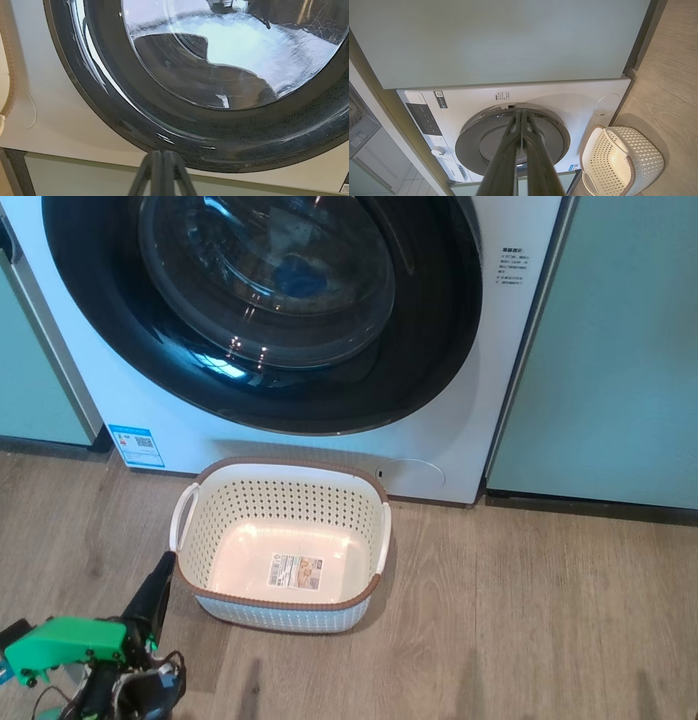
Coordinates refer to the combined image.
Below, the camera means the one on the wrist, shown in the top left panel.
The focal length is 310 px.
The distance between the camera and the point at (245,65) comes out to forty-five centimetres.
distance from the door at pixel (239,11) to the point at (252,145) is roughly nineteen centimetres
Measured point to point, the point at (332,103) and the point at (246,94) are eleven centimetres apart.
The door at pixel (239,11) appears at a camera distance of forty-three centimetres.
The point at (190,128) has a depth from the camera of forty-seven centimetres.
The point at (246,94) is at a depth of forty-six centimetres.
